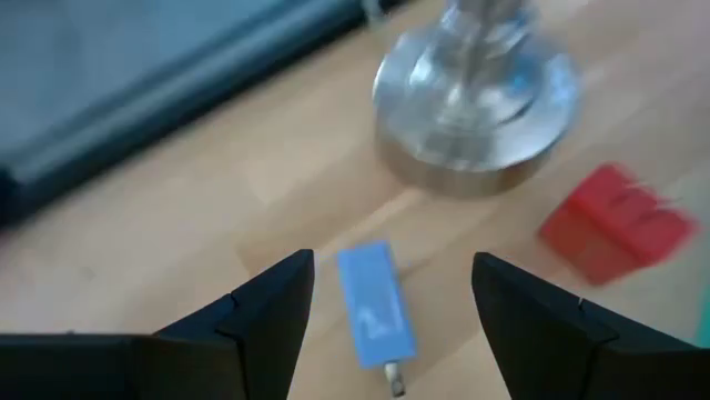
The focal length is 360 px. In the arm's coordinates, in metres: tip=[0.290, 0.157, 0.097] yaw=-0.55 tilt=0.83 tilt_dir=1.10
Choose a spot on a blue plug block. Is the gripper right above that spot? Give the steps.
Blue plug block: pixel (381, 328)
Where the gripper would land: (392, 307)
Error right in the picture ≈ -0.006 m
Error up in the picture ≈ -0.009 m
Picture right, in the arm's axes = (cos(yaw), sin(yaw)) = (cos(-0.55), sin(-0.55)) = (0.853, -0.523)
Picture up, in the arm's axes = (-sin(yaw), cos(yaw)) = (0.523, 0.853)
Move = error right × picture right + error up × picture up = -0.006 × (0.853, -0.523) + (-0.009) × (0.523, 0.853) = (-0.010, -0.005) m
Target = tip + move = (0.290, 0.157) + (-0.010, -0.005) = (0.280, 0.152) m
Distance to move = √((-0.010)² + (-0.005)²) = 0.011 m
Lined up (within 0.02 m)? 0.011 < 0.02, so yes
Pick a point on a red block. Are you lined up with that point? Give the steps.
Red block: pixel (615, 229)
Where the gripper would land: (392, 307)
Error right in the picture ≈ 0.101 m
Error up in the picture ≈ 0.029 m
Picture right, in the arm's axes = (cos(yaw), sin(yaw)) = (cos(-0.55), sin(-0.55)) = (0.853, -0.523)
Picture up, in the arm's axes = (-sin(yaw), cos(yaw)) = (0.523, 0.853)
Move = error right × picture right + error up × picture up = 0.101 × (0.853, -0.523) + 0.029 × (0.523, 0.853) = (0.101, -0.028) m
Target = tip + move = (0.290, 0.157) + (0.101, -0.028) = (0.391, 0.129) m
Distance to move = √(0.101² + (-0.028)²) = 0.105 m
Lined up (within 0.02 m)? 0.105 ≥ 0.02, so no
